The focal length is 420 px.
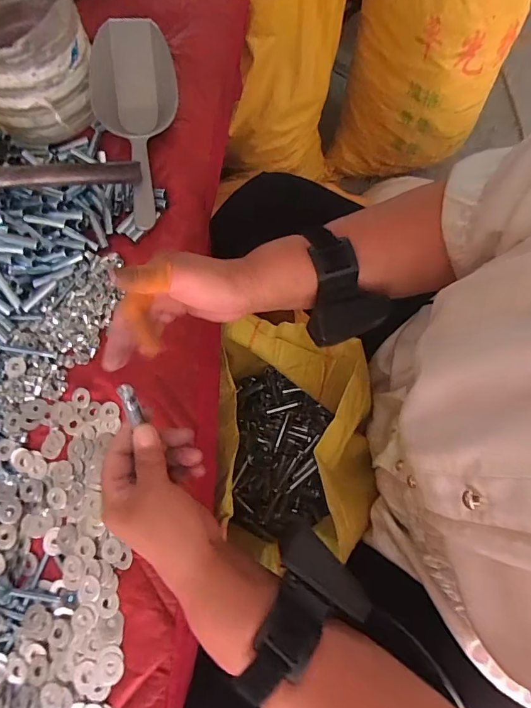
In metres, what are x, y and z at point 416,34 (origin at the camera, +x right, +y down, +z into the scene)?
(0.253, -0.545, 0.694)

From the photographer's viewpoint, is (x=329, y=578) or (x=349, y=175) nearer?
(x=329, y=578)

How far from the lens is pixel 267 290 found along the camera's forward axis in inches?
13.68

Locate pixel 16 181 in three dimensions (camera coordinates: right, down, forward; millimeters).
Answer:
(-278, -193, 428)

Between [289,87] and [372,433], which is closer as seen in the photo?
[372,433]

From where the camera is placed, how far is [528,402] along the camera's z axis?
0.238 m

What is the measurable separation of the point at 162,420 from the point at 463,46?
2.581 ft

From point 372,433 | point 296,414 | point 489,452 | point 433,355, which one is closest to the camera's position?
point 489,452

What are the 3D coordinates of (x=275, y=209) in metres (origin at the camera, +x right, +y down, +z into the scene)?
(0.010, -0.182, 0.509)

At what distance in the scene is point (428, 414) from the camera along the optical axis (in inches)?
11.71

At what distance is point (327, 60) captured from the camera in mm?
765

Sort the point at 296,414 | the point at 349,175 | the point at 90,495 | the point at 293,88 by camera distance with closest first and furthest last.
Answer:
the point at 90,495 < the point at 296,414 < the point at 293,88 < the point at 349,175

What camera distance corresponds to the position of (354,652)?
1.015 ft

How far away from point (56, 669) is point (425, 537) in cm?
33.8

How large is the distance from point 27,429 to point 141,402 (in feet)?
0.420

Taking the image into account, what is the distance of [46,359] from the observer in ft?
1.480

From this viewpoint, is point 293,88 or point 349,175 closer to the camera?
point 293,88

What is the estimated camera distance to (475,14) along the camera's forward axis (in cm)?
66.1

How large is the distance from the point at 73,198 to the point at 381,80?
645 mm

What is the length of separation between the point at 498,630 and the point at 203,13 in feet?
2.559

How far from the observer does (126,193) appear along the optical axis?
1.647 ft

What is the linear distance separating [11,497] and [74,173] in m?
0.352

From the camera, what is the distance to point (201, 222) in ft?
1.624
